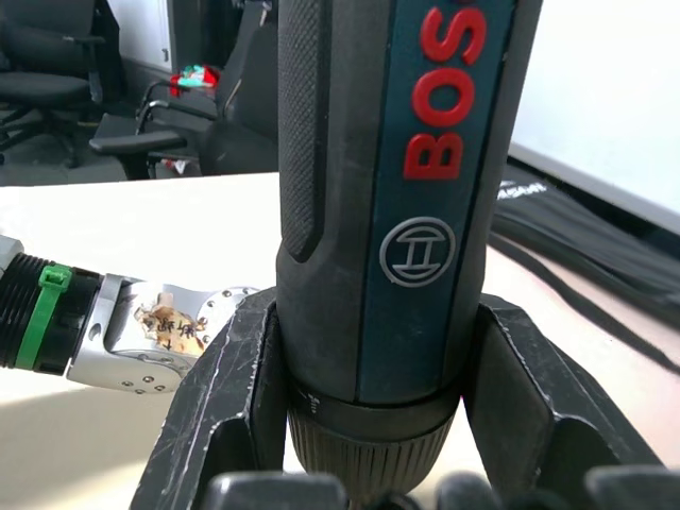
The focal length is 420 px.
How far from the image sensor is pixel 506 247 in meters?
0.53

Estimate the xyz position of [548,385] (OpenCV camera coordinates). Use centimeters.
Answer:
(3.0, 2.0, 6.1)

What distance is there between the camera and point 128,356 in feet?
0.69

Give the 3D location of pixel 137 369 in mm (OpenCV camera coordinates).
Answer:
(-106, 62, 216)

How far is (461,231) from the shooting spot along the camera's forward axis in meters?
0.06

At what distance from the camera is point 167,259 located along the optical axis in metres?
0.43

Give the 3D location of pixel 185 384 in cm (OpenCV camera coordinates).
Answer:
(-2.3, 2.0, 6.3)

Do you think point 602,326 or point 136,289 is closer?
point 136,289

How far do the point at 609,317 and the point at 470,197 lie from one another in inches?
17.83

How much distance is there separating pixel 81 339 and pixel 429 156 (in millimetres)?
209

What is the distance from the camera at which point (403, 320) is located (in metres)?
0.07

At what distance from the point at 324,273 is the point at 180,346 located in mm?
183

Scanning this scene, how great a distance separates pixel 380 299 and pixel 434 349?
0.01m

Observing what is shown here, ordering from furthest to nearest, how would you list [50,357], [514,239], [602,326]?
[514,239]
[602,326]
[50,357]

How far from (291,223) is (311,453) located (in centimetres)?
4.8

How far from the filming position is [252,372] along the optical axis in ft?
0.20

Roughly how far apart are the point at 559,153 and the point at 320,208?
893 millimetres

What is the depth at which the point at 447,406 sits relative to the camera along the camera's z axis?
80mm

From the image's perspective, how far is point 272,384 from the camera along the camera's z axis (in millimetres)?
67

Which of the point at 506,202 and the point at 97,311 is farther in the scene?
the point at 506,202

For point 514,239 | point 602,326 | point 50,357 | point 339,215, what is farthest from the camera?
point 514,239

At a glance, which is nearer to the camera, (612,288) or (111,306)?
(111,306)

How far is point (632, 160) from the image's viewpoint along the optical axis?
70.9 cm
